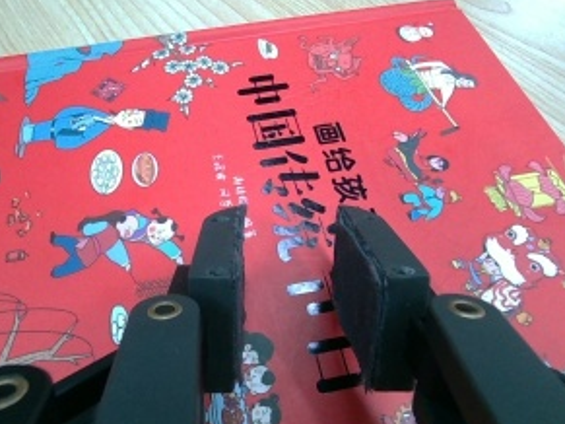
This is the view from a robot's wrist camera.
Question: Find the distance between the surface at [480, 421] and the camera.
Answer: 51 millimetres.

Question: What distance is the red cover located at [86, 131] from the camera at?
Answer: 137 millimetres.

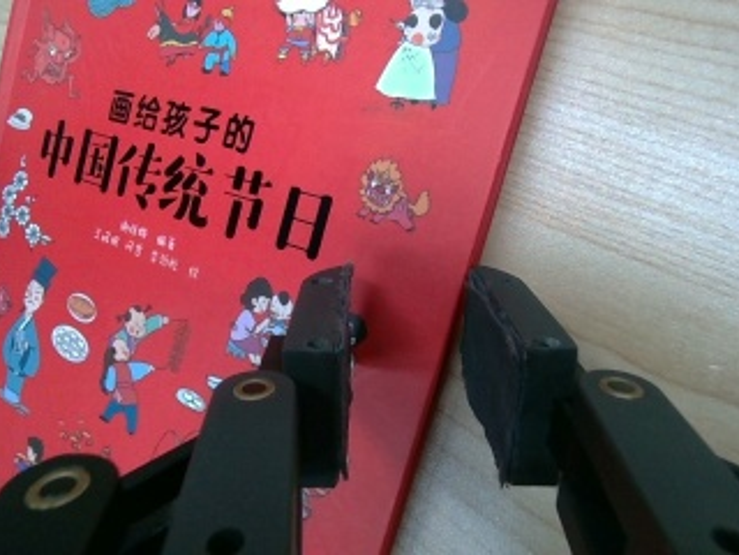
Question: Find the distance between the surface at [28, 357] and the camera.
Answer: 163 millimetres.

Question: What distance is the surface at [75, 276] from the camera at?
Answer: 152 millimetres.

